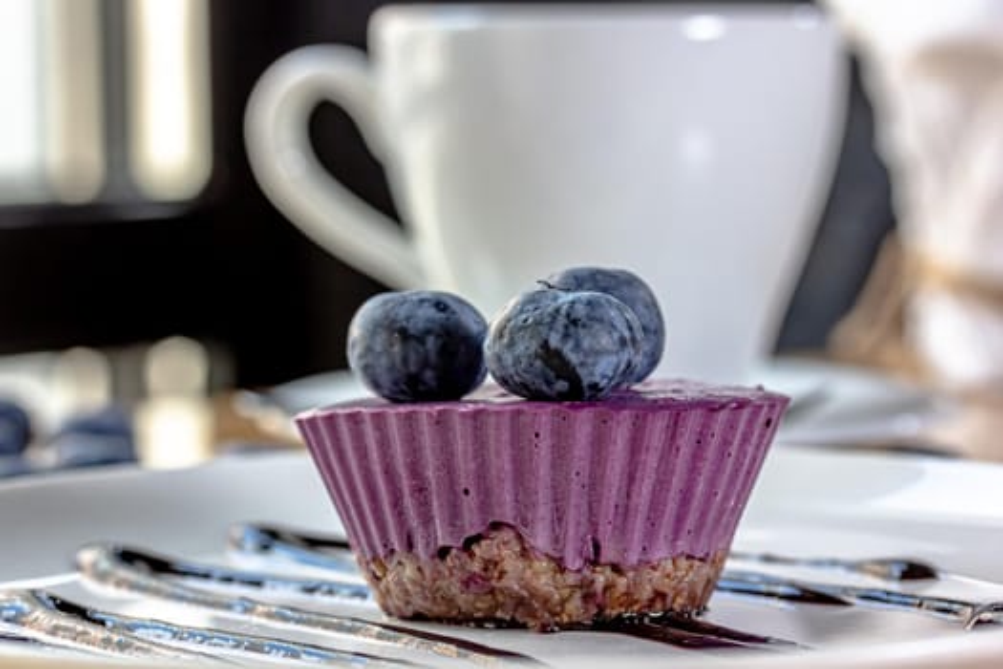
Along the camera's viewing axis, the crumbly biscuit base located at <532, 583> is 36.7 centimetres out.
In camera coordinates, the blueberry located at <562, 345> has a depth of 35.7 centimetres.
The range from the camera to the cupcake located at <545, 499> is 36.5 centimetres.
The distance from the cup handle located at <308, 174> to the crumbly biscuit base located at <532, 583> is 27.3 centimetres.
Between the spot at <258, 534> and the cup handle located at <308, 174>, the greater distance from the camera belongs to the cup handle located at <308, 174>.
